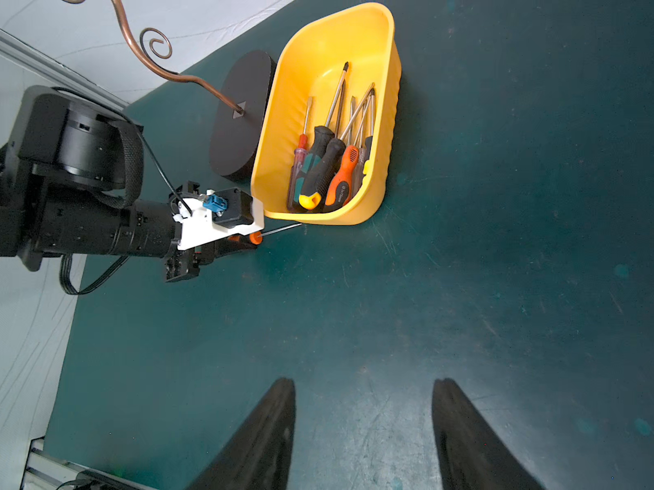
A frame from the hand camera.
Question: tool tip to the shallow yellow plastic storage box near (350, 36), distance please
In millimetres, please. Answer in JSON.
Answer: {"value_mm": 408}

